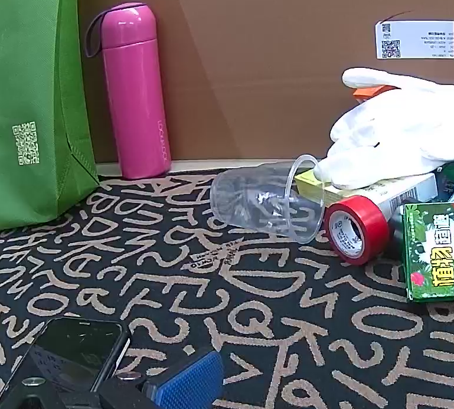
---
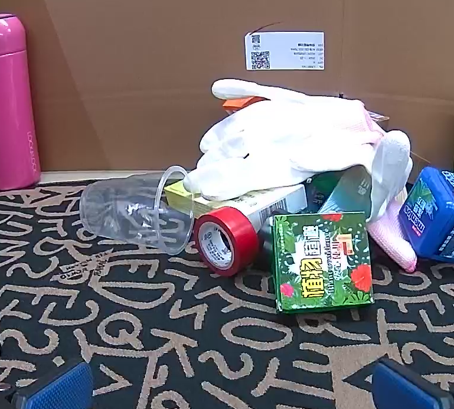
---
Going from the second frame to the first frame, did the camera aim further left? Yes
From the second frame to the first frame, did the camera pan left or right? Left
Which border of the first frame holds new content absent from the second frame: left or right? Left
